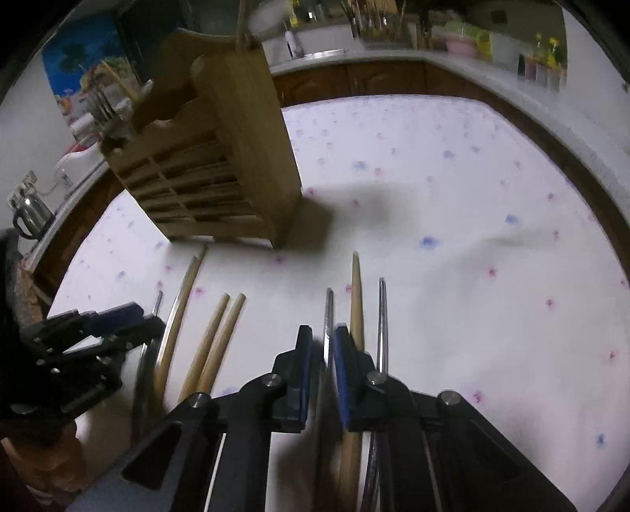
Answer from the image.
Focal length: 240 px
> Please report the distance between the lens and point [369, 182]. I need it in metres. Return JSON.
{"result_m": 0.199}
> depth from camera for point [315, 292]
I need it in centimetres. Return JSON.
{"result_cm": 14.7}
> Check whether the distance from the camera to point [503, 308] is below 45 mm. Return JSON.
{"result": false}
